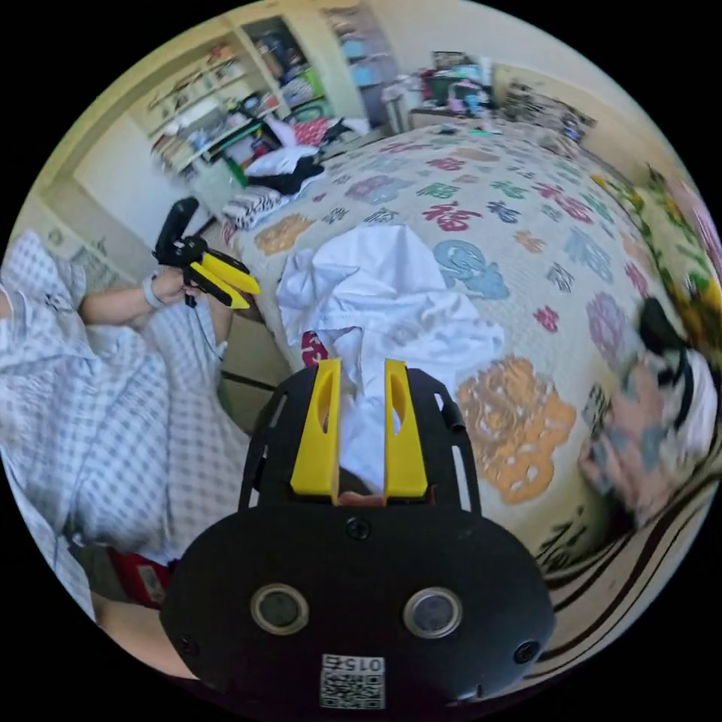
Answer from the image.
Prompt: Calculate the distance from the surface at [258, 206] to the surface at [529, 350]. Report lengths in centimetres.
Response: 85.1 cm

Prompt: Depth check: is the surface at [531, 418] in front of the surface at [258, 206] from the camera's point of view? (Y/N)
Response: Y

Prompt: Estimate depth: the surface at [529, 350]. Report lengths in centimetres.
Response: 27.3 cm

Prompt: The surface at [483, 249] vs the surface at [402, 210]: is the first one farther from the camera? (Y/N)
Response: N

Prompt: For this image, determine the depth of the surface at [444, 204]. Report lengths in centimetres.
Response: 40.4 cm

